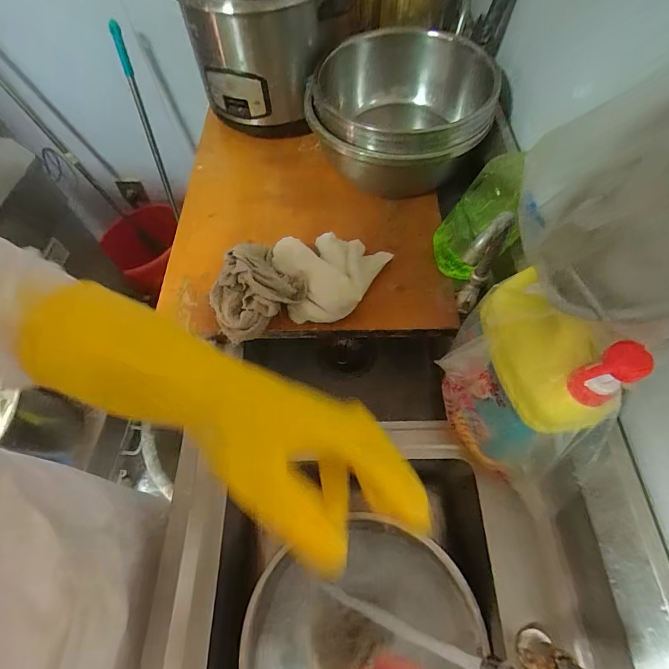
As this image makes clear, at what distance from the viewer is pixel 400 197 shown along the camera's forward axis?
715 millimetres

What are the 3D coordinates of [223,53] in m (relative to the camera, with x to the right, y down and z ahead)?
(-0.184, -0.467, 0.664)

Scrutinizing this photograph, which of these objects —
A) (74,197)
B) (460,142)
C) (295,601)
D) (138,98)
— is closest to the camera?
(295,601)

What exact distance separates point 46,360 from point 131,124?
1.134 m

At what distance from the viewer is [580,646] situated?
398 mm

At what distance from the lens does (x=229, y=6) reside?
2.008 feet

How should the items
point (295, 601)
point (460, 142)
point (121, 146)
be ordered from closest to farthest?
1. point (295, 601)
2. point (460, 142)
3. point (121, 146)

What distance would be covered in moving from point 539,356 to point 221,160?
29.60 inches

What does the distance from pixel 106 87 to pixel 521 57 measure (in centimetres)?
105.4

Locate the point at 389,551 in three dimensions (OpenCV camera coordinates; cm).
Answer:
(7.6, 30.1, 55.5)

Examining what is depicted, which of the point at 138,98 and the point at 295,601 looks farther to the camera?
the point at 138,98

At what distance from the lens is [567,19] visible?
626 mm

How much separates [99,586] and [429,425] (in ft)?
1.284

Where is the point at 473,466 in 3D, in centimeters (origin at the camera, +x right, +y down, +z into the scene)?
(17.6, 16.7, 50.4)

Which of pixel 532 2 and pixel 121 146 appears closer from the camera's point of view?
pixel 532 2

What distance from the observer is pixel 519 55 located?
2.236ft

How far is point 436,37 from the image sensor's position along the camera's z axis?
0.707m

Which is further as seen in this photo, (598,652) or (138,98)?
(138,98)

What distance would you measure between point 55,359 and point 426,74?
738 mm

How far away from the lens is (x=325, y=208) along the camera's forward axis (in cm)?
75.5

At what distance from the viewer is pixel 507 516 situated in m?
0.483

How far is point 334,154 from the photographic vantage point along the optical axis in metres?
0.641

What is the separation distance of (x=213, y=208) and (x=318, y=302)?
0.363 m
